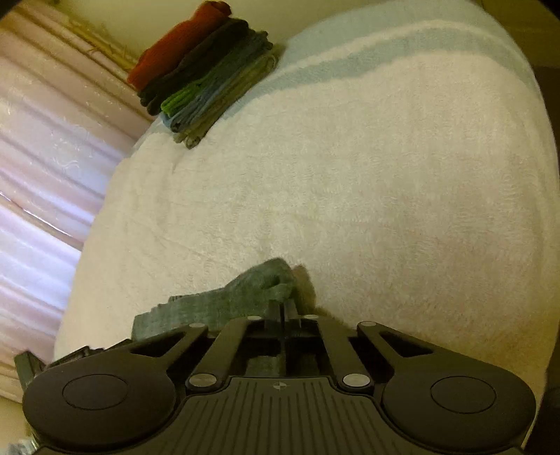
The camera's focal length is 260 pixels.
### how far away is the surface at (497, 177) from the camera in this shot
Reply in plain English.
Roughly 12.3 centimeters.

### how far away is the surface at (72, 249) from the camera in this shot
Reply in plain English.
Estimated at 139.6 centimeters.

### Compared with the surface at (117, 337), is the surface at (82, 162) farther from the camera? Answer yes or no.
yes

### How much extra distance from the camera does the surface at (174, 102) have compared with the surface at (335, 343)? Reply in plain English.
Approximately 38.3 centimeters.

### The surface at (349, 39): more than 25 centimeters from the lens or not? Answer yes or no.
yes

